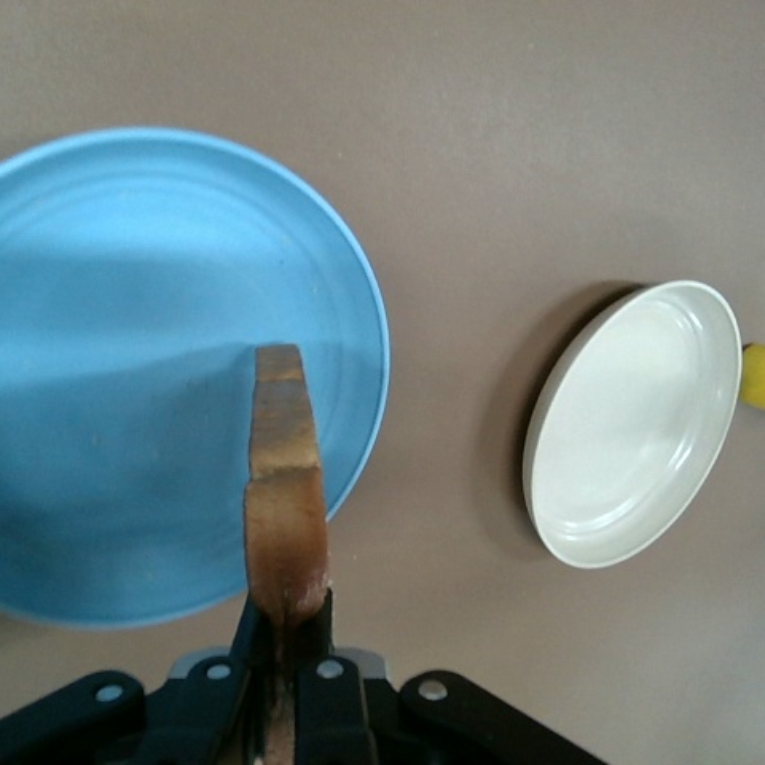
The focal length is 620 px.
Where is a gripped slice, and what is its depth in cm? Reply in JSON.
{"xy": [284, 501], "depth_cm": 12.8}
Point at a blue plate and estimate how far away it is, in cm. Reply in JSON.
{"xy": [64, 327], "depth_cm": 22.9}
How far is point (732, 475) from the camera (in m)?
0.528
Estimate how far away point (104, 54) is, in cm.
21.6
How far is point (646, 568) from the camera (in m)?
0.508
